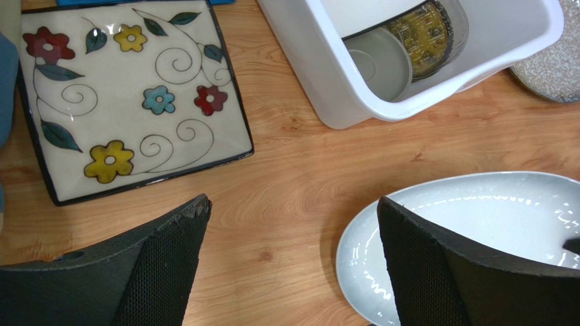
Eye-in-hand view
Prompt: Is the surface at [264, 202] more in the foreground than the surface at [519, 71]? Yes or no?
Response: yes

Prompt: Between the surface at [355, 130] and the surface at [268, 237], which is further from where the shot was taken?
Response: I think the surface at [355, 130].

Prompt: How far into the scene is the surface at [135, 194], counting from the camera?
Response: Maybe 32.8cm.

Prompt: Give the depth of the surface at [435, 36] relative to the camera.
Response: I'd estimate 42.6cm.

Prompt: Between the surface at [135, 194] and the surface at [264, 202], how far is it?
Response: That's roughly 14.7cm.

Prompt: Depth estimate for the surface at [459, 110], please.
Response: About 47.7cm from the camera.

